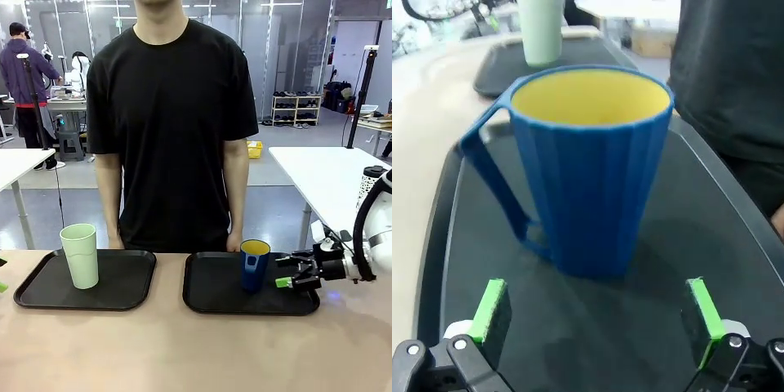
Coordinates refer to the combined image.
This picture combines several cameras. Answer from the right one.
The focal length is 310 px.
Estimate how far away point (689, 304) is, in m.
0.120
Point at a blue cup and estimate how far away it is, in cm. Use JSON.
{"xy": [590, 164], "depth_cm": 13.1}
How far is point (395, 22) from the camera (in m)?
1.786
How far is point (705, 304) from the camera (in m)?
0.109
